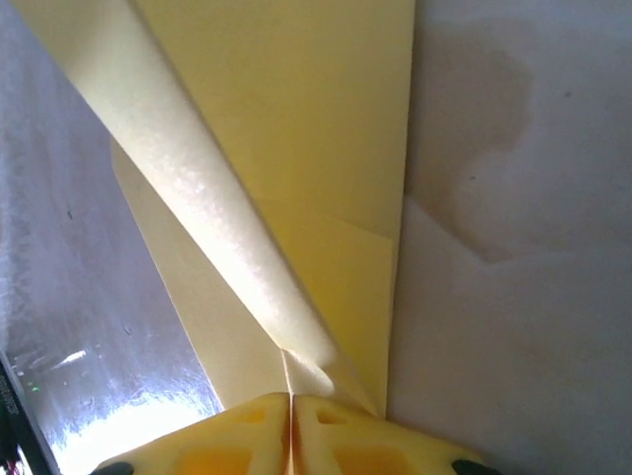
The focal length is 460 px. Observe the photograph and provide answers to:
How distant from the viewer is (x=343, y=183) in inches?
2.88

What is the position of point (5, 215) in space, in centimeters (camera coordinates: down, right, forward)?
(-1.3, -18.6, 26.3)

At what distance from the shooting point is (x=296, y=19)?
0.07 m

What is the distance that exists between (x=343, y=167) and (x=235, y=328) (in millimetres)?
52

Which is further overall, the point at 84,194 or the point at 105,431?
the point at 105,431

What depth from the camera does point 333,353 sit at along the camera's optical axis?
0.08m

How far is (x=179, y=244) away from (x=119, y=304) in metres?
0.06

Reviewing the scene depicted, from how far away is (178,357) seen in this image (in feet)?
0.44

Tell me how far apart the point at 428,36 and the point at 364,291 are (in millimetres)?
40

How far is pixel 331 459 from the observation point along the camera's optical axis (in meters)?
0.06

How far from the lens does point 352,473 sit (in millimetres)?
61

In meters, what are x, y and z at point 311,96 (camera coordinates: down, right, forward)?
(-0.023, -0.001, 0.073)

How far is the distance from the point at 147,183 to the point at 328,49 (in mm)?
74

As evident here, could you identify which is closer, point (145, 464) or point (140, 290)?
point (145, 464)

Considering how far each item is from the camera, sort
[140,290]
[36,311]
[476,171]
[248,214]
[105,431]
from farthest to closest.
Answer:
[36,311] → [105,431] → [140,290] → [248,214] → [476,171]

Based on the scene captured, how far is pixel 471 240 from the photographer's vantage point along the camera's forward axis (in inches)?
2.52

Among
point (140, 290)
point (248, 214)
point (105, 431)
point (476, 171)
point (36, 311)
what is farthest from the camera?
point (36, 311)

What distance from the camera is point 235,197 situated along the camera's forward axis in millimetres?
90

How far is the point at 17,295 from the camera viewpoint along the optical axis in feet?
0.90

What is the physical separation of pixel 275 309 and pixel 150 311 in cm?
6.9

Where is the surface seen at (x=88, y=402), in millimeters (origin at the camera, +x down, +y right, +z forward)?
(79, -108, 210)

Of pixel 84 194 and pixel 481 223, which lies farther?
pixel 84 194

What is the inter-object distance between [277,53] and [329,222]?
29 millimetres
